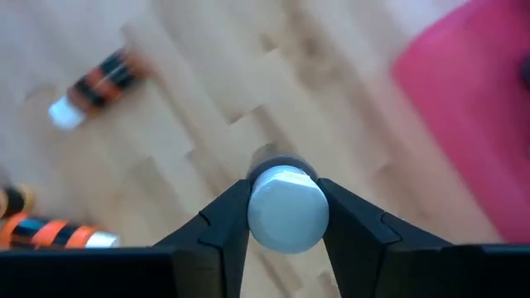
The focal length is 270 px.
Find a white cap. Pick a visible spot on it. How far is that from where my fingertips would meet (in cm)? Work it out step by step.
Where the fingertips would meet: pixel (289, 192), depth ~ 10.9 cm
White cap: pixel (287, 214), depth ~ 8.8 cm
Forward = object depth - fingertip depth = 8.8 - 10.9 = -2.1 cm
Right of the fingertips ~ -0.3 cm
Down from the fingertips ~ 0.4 cm
Total distance = sqrt(forward**2 + right**2 + down**2) = sqrt((-2.1)**2 + (-0.3)**2 + 0.4**2) = 2.2 cm
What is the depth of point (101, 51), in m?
0.288
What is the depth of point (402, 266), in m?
0.052
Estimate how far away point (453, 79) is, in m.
0.296
